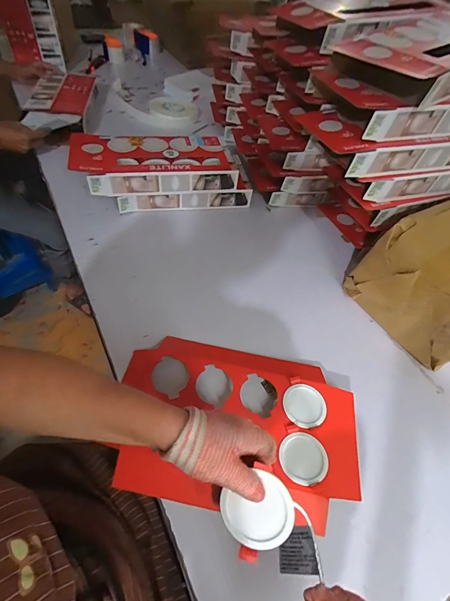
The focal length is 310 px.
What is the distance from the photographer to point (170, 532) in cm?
42.7

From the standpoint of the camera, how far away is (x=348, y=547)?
439 mm

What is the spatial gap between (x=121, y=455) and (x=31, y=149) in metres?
0.944

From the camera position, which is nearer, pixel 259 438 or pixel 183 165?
pixel 259 438

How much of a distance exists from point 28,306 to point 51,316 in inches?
6.55

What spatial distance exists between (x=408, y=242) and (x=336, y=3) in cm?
60.4

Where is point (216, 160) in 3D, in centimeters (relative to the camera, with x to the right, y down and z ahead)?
(-2.2, -36.3, 79.8)

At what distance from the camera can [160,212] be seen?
2.785 feet

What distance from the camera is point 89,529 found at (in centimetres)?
35.9

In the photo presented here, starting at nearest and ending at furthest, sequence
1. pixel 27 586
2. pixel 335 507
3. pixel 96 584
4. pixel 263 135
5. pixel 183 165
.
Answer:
pixel 27 586
pixel 96 584
pixel 335 507
pixel 183 165
pixel 263 135

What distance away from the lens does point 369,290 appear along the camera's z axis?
0.655m

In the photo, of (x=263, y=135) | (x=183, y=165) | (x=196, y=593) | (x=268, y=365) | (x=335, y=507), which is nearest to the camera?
(x=196, y=593)

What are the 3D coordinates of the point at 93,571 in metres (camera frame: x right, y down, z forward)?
(-0.131, 0.269, 0.308)

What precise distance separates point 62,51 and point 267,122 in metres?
1.134

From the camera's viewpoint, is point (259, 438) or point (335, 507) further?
point (335, 507)

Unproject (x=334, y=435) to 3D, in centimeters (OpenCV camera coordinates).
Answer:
(17.4, 21.5, 49.0)

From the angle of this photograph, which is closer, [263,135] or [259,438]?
[259,438]

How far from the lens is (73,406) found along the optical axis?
310mm

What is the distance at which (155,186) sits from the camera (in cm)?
75.7

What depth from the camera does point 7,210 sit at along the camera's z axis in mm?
1087

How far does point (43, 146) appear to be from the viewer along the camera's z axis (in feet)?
3.241

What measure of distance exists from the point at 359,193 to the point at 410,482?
0.558 metres

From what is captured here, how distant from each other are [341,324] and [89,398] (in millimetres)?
551
